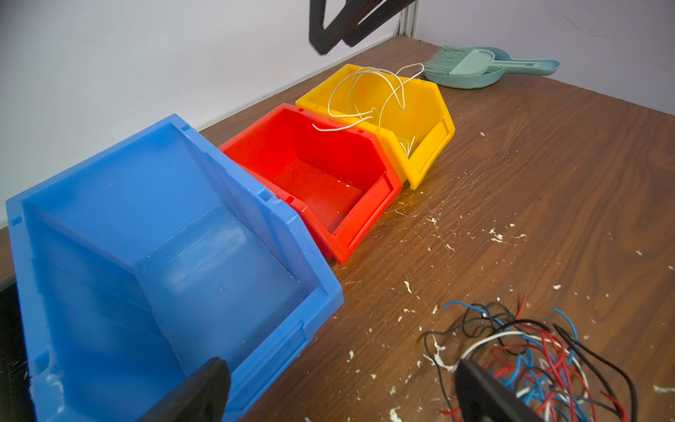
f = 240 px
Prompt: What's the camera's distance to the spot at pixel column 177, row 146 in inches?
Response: 10.2 in

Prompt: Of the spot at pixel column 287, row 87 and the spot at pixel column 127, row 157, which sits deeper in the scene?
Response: the spot at pixel column 287, row 87

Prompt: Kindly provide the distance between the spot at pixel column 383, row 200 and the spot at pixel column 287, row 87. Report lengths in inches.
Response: 17.0 in

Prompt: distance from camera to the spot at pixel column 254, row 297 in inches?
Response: 9.8 in

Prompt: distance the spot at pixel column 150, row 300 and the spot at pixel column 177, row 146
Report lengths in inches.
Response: 6.3 in

